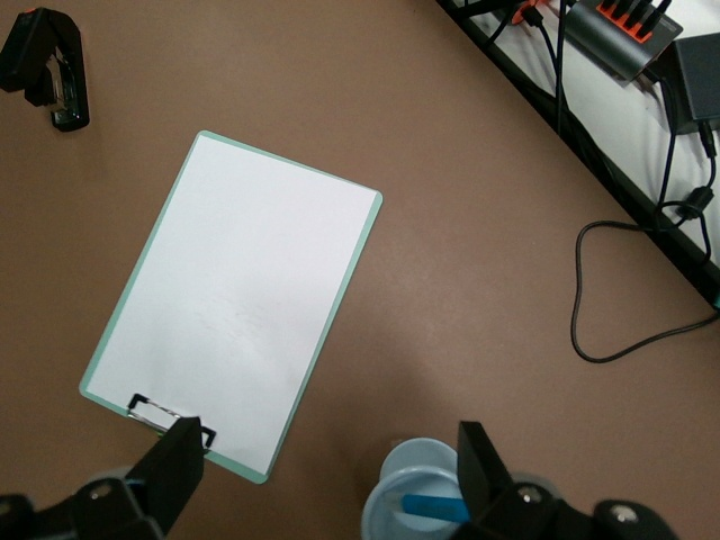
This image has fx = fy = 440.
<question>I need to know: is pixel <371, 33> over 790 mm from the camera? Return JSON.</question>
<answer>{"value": false}</answer>
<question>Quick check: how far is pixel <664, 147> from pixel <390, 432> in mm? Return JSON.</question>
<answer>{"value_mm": 384}</answer>
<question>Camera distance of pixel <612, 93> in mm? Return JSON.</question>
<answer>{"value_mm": 439}</answer>
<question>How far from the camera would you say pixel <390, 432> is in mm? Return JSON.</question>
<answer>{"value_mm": 405}</answer>
